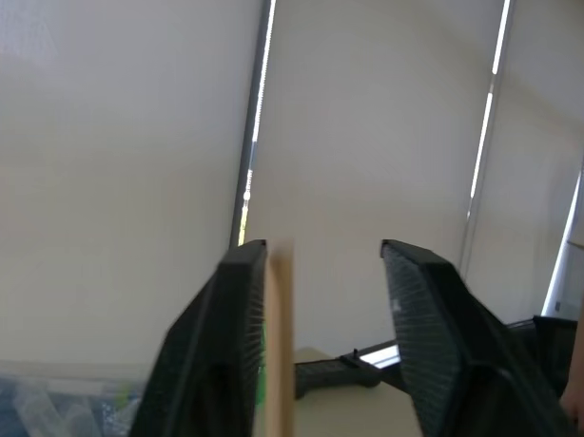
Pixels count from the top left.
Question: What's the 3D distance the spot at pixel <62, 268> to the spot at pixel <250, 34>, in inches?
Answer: 25.6 inches

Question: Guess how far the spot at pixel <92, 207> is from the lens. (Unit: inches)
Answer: 28.2 inches

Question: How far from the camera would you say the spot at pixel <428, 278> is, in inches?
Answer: 3.0 inches

